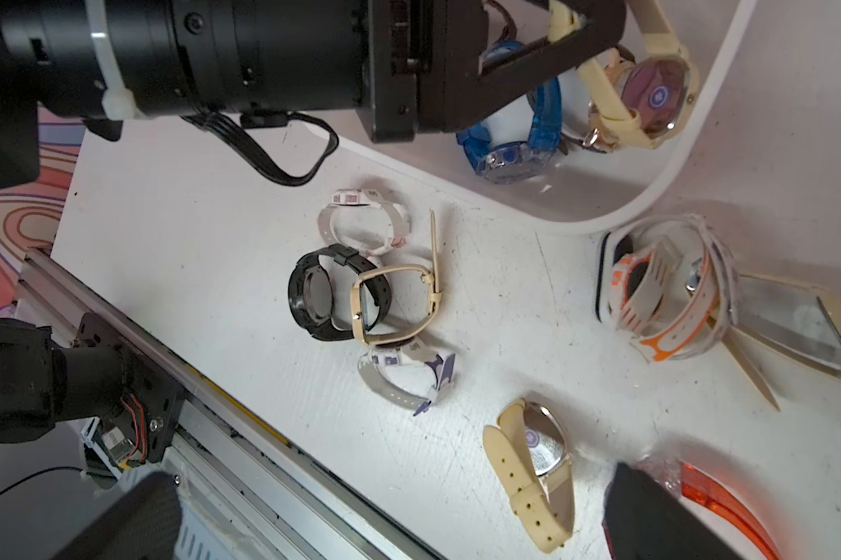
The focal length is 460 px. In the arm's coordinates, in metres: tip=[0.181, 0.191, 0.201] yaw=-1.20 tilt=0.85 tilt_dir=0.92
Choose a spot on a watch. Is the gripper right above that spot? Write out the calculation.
Watch: pixel (655, 90)
Going straight down, the gripper lands at: (585, 406)
Error right in the image ≈ 0.051 m
Error up in the image ≈ 0.132 m
Image right, in the arm's axes = (cos(yaw), sin(yaw)) = (cos(-1.20), sin(-1.20)) = (0.362, -0.932)
Image up, in the arm's axes = (-sin(yaw), cos(yaw)) = (0.932, 0.362)
Move = error right × image right + error up × image up = 0.051 × (0.362, -0.932) + 0.132 × (0.932, 0.362) = (0.141, 0.000) m
Goal = tip + move = (0.181, 0.191) + (0.141, 0.000) = (0.322, 0.191) m
Distance to move = √(0.141² + 0.000²) = 0.141 m
Lined up (within 0.02 m)? 0.141 ≥ 0.02, so no
